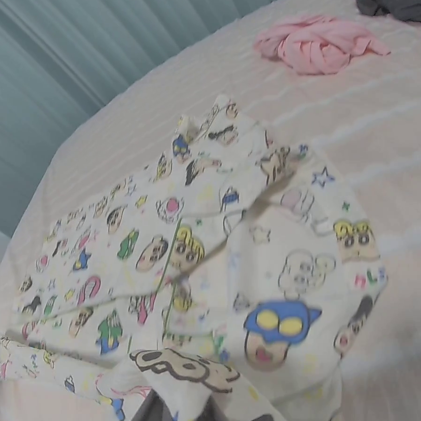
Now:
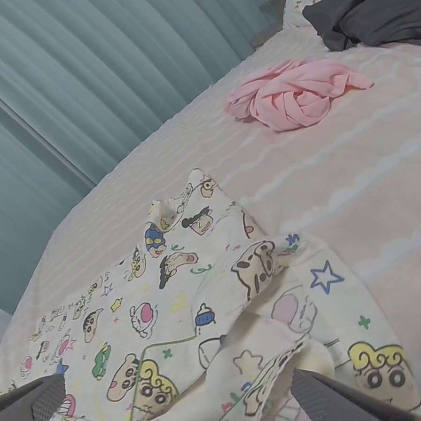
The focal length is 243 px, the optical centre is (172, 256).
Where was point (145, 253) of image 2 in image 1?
[172, 159]
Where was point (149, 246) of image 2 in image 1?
[176, 153]
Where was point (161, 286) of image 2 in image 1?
[187, 183]
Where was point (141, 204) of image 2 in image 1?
[161, 121]
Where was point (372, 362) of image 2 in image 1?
[349, 232]
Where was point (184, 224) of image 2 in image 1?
[210, 136]
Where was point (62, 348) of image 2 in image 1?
[83, 242]
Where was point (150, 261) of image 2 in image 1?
[176, 165]
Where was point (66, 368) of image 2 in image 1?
[89, 256]
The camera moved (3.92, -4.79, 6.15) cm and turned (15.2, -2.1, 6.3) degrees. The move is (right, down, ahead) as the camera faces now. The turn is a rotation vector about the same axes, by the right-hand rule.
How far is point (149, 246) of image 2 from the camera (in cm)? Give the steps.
In image 1: (176, 153)
Lens distortion: too large to triangulate
Depth by eye ≈ 33.9 cm
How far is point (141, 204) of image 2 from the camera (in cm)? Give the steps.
In image 1: (161, 121)
Lens distortion: too large to triangulate
Depth by eye ≈ 54.6 cm
